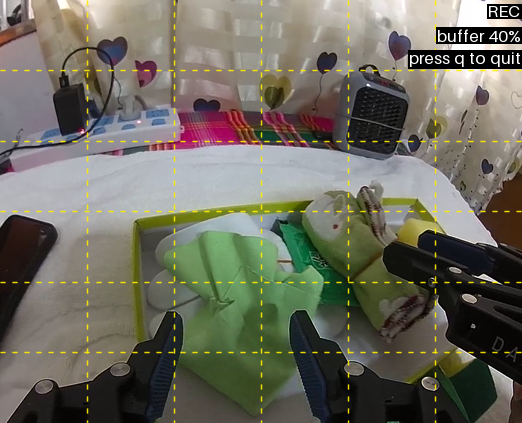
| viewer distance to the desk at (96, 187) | 23.2 cm |
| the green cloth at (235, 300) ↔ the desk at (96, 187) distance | 19.4 cm |
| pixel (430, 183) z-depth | 37.9 cm |
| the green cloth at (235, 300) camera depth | 13.3 cm |
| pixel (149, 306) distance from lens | 14.8 cm |
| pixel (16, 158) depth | 24.7 cm |
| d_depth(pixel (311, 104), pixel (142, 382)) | 41.6 cm |
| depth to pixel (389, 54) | 42.8 cm |
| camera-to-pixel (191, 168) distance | 28.0 cm |
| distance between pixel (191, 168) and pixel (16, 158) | 25.8 cm |
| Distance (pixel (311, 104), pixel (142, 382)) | 50.6 cm |
